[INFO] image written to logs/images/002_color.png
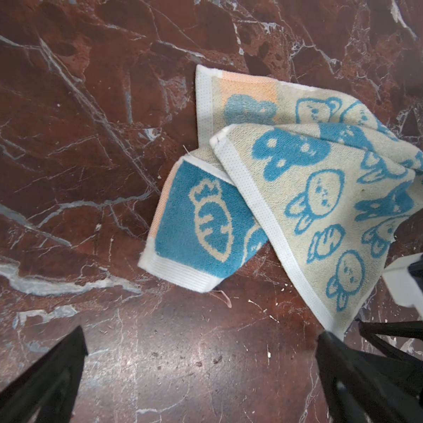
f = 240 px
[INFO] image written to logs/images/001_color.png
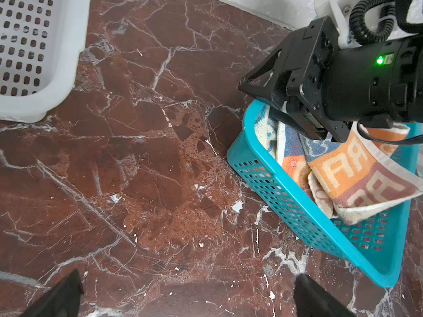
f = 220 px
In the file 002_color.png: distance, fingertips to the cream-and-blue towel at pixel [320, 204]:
0.187m
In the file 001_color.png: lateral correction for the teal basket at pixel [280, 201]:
right
